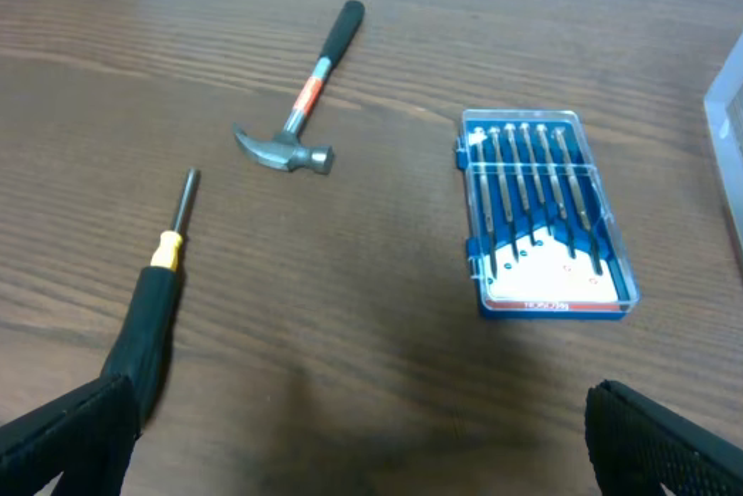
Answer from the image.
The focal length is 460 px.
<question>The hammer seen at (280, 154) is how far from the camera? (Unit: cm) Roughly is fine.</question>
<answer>Around 27cm.</answer>
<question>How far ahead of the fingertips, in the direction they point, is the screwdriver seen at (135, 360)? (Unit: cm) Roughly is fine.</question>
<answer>Approximately 8cm.</answer>
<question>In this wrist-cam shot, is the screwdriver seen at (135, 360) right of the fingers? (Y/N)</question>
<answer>N</answer>
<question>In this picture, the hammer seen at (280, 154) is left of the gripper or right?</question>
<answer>Left, that's it.</answer>
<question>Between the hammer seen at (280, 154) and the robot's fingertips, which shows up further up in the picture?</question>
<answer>The hammer seen at (280, 154) is further up in the picture.</answer>
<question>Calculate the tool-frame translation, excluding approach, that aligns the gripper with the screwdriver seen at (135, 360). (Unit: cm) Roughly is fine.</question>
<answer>Move the gripper 10cm left and 6cm down.</answer>
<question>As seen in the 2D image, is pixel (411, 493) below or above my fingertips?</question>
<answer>In the 2D image, pixel (411, 493) is below the fingertips.</answer>
